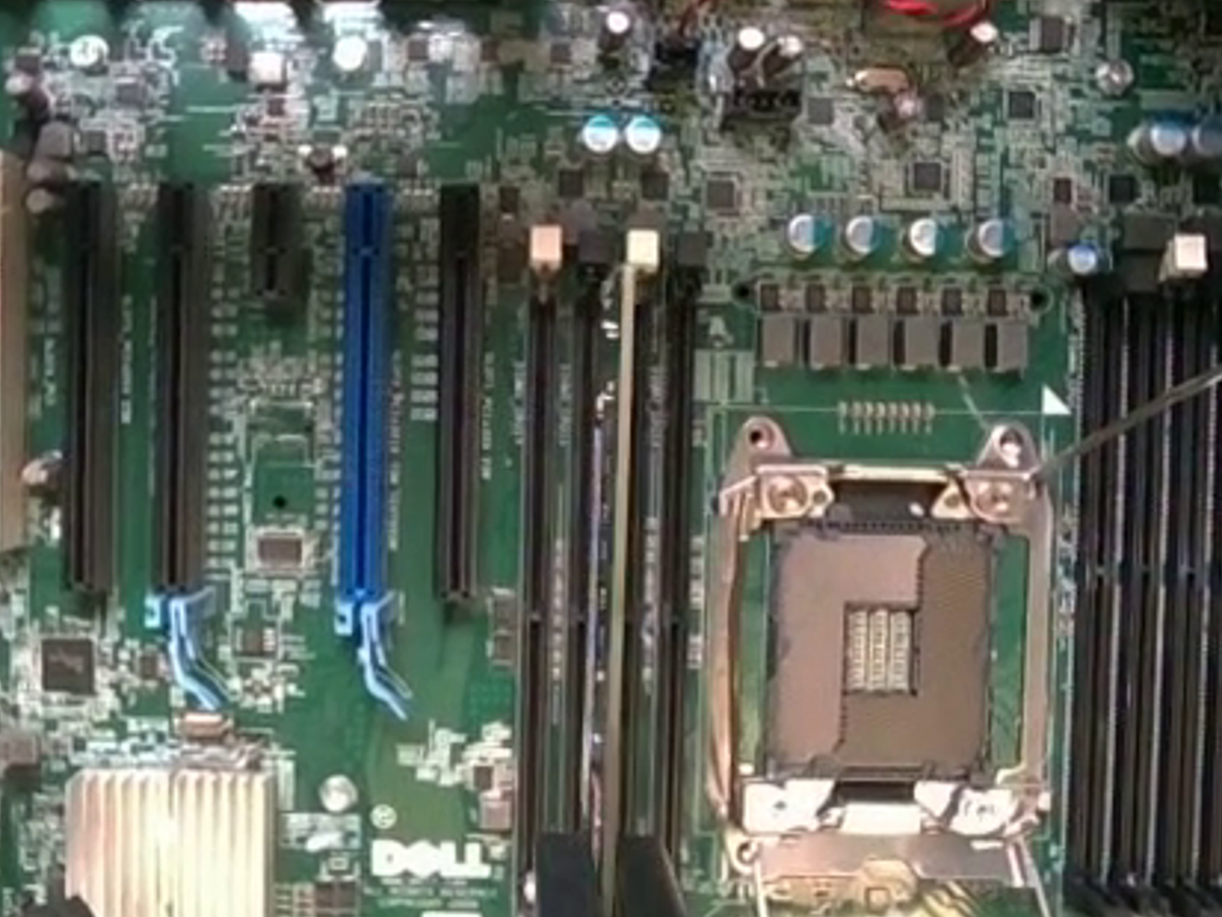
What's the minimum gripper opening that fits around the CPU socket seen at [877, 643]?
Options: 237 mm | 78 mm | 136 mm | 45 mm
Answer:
78 mm
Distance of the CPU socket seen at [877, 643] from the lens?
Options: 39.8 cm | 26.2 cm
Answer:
26.2 cm
